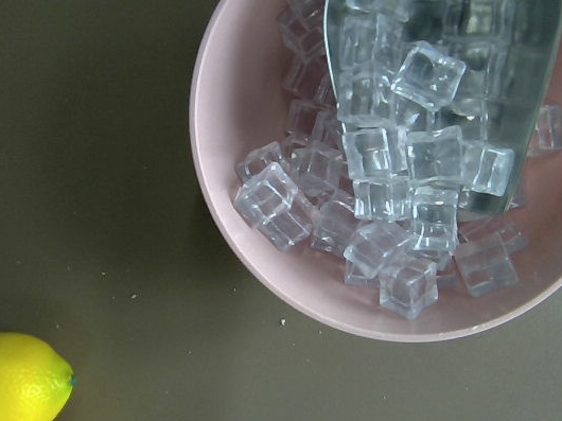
- depth difference (pixel 132,345 farther than pixel 488,145): 10.3 cm.
- dist pixel 537,135 to pixel 488,145: 4.9 cm.
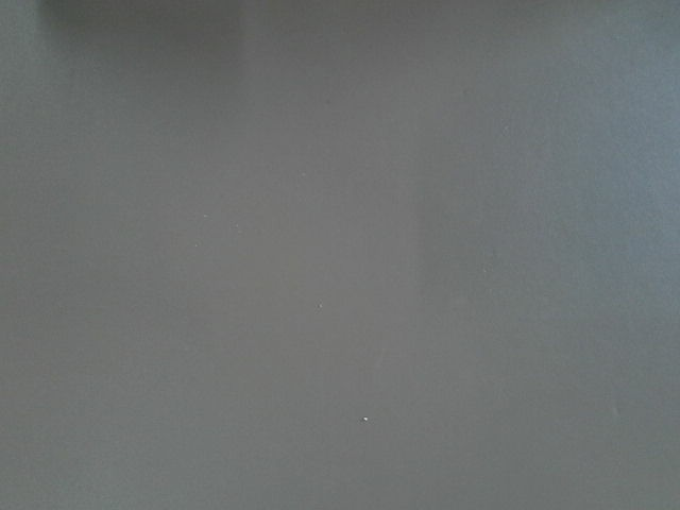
- dist pixel 83,176 to pixel 134,337: 9.8 cm.
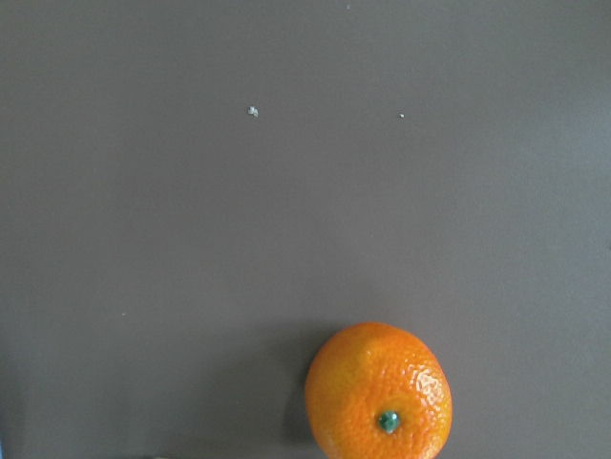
- dist pixel 450,233 to pixel 38,54: 25.6 cm.
